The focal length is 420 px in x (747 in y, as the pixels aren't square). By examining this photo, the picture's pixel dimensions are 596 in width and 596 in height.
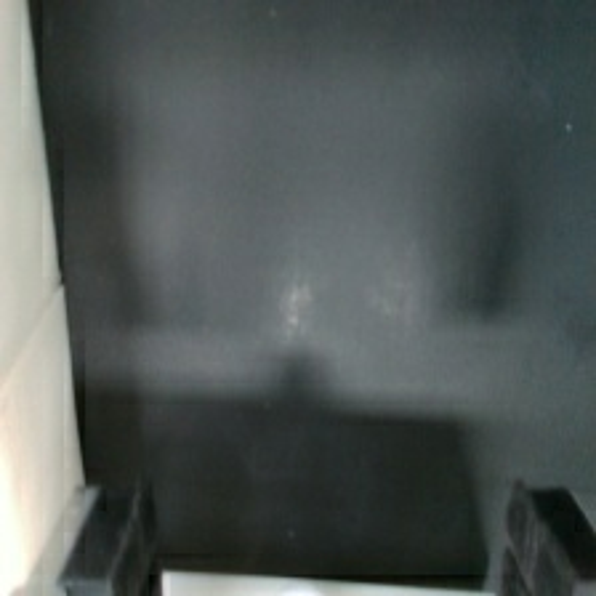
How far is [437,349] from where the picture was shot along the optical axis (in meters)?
0.099

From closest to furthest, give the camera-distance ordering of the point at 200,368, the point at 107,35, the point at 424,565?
the point at 107,35
the point at 200,368
the point at 424,565

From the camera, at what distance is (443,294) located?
9.5 cm

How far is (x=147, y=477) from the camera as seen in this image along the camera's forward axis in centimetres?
10.9

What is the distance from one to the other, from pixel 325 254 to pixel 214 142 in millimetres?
27

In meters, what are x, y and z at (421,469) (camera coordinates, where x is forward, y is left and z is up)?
(0.110, -0.031, -0.026)

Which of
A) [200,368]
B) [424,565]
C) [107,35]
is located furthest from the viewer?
[424,565]

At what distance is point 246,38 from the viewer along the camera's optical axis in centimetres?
7.9

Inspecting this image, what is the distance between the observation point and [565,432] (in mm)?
107

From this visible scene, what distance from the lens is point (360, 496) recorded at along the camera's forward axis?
0.369ft

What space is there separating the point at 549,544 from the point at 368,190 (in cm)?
4.9

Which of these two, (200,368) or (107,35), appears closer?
(107,35)

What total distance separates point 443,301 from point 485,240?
0.038ft

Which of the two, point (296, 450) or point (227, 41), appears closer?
point (227, 41)

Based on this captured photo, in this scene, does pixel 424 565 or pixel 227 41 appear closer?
pixel 227 41

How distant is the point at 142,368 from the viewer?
100mm

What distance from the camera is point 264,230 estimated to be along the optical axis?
90 mm

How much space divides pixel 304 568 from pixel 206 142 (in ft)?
0.241

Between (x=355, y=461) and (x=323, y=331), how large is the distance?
0.024 meters

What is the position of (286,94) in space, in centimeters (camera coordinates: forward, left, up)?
(8.2, 0.3, 2.2)

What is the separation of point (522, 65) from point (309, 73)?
4.1 cm

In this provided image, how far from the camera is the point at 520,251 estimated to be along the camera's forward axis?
0.302ft

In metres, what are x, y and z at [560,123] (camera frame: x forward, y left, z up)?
(0.084, -0.051, 0.019)
